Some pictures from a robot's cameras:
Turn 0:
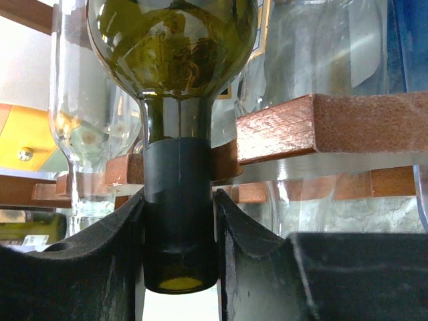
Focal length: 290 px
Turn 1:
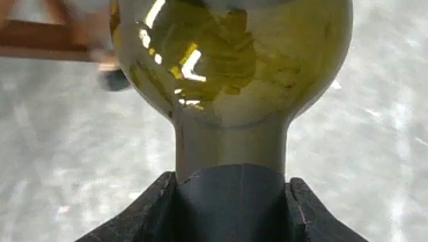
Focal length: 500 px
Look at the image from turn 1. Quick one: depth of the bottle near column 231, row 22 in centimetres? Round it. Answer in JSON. {"value_cm": 12}
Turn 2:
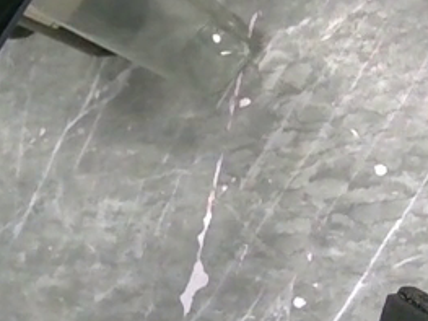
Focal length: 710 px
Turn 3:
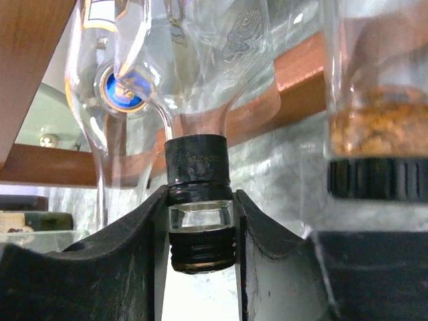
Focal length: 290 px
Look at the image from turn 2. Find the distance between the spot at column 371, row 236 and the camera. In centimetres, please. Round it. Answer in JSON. {"value_cm": 42}
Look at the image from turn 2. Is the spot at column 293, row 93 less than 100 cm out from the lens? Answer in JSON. {"value": true}
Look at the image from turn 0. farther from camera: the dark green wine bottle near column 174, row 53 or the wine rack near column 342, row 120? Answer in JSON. {"value": "dark green wine bottle"}
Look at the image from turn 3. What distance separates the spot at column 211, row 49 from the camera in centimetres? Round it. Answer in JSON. {"value_cm": 12}
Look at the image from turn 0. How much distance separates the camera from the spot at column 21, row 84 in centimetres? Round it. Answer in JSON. {"value_cm": 36}
